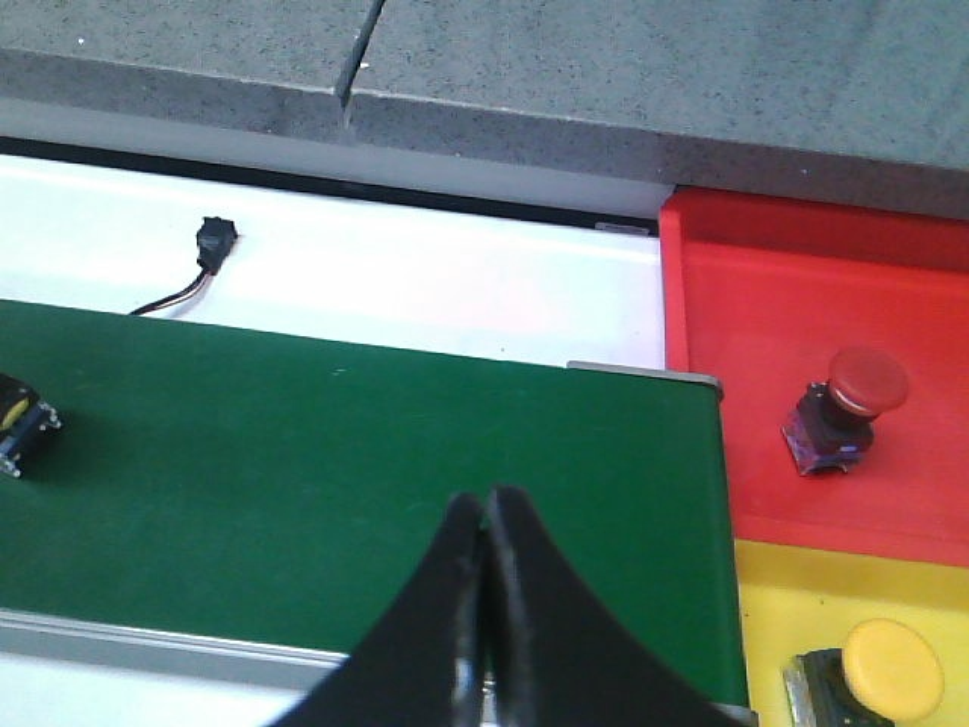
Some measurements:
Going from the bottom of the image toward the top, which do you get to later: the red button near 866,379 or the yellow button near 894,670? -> the red button
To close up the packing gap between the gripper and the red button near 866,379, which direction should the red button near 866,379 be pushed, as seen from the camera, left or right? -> left
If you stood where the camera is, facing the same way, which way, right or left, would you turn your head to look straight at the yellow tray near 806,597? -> right
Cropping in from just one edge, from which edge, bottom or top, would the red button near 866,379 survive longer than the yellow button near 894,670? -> bottom
